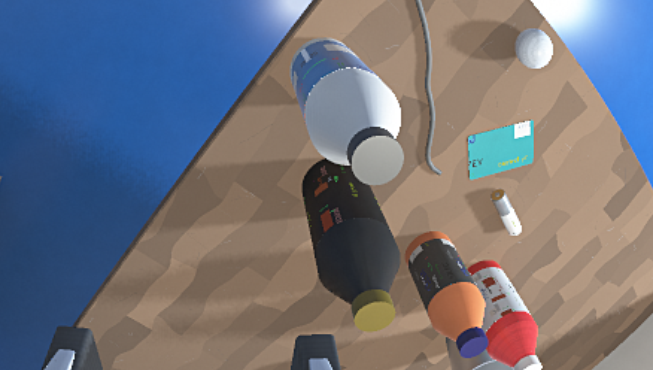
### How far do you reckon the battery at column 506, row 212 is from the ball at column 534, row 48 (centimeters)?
19.3 centimeters or so.

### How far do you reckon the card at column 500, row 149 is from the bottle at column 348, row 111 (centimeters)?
28.6 centimeters or so.

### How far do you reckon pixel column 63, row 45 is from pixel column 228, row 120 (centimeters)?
88.3 centimeters or so.

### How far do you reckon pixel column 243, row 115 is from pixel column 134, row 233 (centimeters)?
105.1 centimeters or so.

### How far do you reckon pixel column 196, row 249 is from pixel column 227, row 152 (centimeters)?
12.6 centimeters or so.

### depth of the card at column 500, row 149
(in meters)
0.490 meters.

